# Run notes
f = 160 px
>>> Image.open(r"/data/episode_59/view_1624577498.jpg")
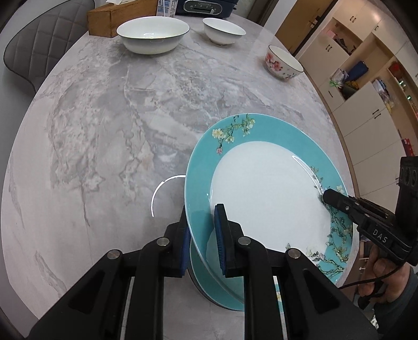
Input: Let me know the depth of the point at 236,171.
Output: 6.3 inches
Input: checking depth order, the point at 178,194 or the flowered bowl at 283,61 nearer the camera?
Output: the point at 178,194
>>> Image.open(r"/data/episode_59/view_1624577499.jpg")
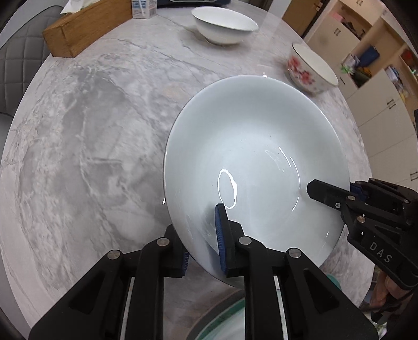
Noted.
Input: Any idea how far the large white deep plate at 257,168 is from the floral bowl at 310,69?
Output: 8.0 inches
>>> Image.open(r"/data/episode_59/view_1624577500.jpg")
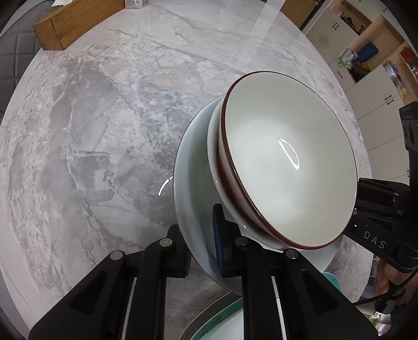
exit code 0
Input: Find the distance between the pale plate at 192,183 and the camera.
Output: 3.4 inches
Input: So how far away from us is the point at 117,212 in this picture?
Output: 5.1 inches
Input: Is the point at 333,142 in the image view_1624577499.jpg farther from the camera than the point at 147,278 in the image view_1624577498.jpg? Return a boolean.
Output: true
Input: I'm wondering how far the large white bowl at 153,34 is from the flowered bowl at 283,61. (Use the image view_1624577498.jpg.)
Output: 12.9 inches
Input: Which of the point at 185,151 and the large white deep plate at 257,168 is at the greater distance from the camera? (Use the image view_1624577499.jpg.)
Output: the large white deep plate at 257,168
